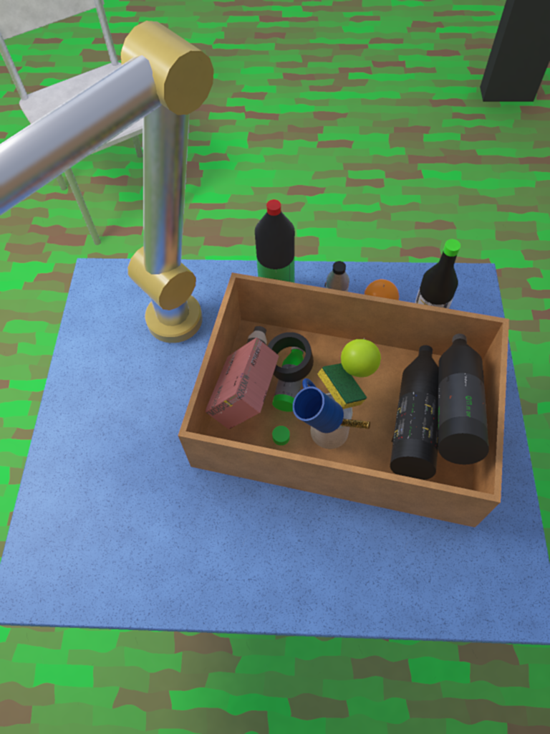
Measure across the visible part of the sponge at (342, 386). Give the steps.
Actual size ≈ 9.9 cm
Endpoints: (328, 365), (355, 405)
Size in the image = √((355 − 328)² + (405 − 365)²) = 48 px
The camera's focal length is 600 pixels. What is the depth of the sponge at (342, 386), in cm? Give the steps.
Depth = focal length × actual size / size in the image = 600 × 9.9 / 48 = 123.8 cm
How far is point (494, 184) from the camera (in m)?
2.662
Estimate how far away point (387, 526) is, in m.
1.221
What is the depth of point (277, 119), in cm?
290.8
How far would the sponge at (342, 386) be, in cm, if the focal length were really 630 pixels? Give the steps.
Depth = focal length × actual size / size in the image = 630 × 9.9 / 48 = 129.9 cm
